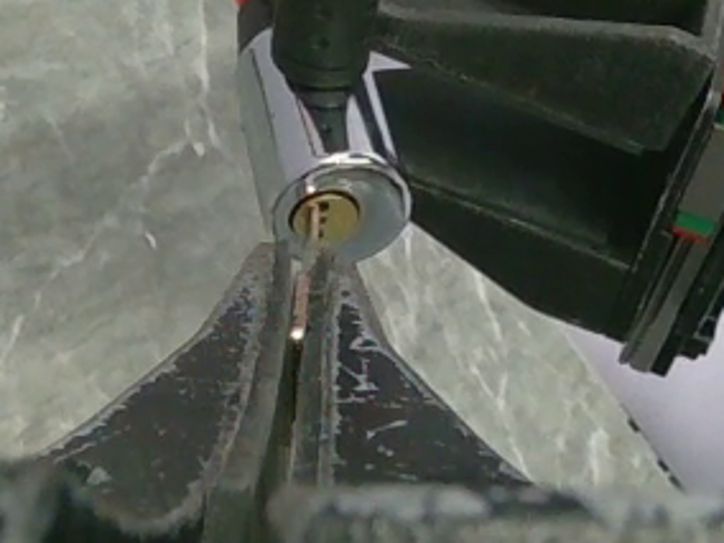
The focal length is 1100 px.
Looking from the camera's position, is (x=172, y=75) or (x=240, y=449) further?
(x=172, y=75)

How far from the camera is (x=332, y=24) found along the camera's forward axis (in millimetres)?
172

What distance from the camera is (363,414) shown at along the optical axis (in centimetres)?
9.1

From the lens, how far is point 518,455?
22.62 inches

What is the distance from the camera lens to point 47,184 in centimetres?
45.7

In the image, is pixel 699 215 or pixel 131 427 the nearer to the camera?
pixel 131 427

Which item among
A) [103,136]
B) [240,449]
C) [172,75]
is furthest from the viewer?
[172,75]

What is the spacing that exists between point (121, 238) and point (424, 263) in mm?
201

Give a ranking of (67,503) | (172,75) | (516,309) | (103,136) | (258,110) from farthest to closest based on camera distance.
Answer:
(516,309) → (172,75) → (103,136) → (258,110) → (67,503)

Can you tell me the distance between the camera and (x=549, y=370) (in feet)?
2.107

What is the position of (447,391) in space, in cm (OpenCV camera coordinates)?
(4.3, 5.9, 56.6)

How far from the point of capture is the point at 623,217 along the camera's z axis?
0.671 ft

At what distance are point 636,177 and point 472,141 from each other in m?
0.031

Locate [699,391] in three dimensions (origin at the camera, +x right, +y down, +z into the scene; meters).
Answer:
(0.212, 0.074, 0.704)

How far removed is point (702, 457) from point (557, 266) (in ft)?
1.792

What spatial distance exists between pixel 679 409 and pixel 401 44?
0.571m

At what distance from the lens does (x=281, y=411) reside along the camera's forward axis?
3.61 inches

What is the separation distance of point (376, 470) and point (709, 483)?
0.684m

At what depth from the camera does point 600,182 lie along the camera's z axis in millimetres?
204

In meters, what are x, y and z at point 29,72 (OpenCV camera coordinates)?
(-0.149, -0.089, 0.486)

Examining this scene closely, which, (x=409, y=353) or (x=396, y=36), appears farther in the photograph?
(x=409, y=353)

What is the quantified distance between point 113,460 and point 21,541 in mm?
46

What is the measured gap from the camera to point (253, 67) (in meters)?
0.188
